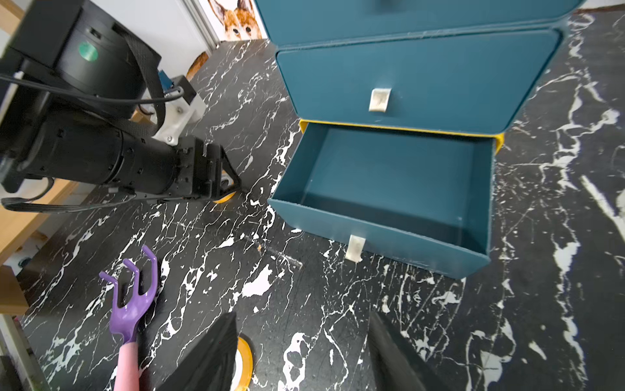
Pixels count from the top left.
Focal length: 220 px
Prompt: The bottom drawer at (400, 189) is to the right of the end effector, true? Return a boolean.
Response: true

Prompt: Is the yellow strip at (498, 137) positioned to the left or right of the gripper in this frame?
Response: right

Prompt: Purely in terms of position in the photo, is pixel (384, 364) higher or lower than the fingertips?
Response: lower

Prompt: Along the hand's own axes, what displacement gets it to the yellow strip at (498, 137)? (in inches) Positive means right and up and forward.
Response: 6.0, 2.0, 4.5

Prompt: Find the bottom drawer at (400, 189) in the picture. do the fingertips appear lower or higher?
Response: lower

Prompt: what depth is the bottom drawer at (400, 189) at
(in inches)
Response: 10.0

